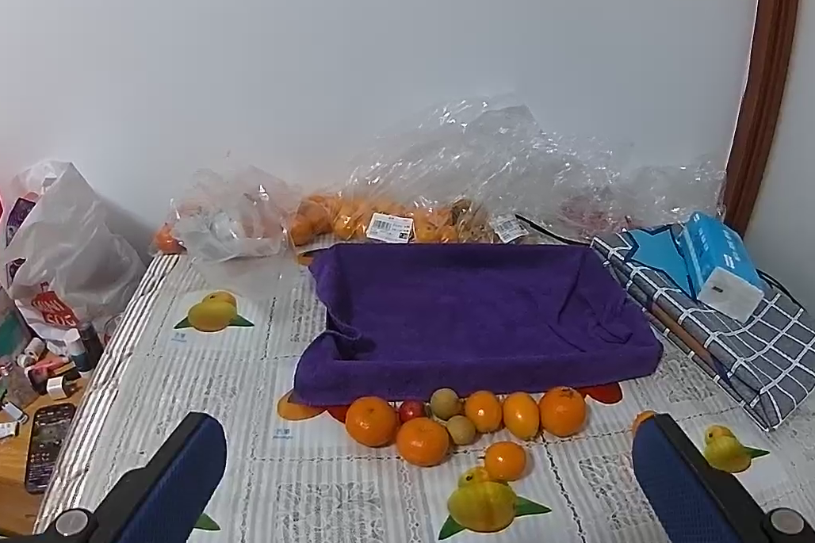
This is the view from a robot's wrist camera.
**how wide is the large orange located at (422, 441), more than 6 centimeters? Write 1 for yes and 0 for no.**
0

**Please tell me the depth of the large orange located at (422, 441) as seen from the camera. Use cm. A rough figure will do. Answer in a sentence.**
The large orange located at (422, 441) appears at a camera distance of 36 centimeters.

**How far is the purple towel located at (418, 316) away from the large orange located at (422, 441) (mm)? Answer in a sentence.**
The estimated distance from the large orange located at (422, 441) to the purple towel located at (418, 316) is 183 millimeters.

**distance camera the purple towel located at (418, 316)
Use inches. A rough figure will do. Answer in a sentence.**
From the viewpoint of this photo, the purple towel located at (418, 316) is 21 inches away.

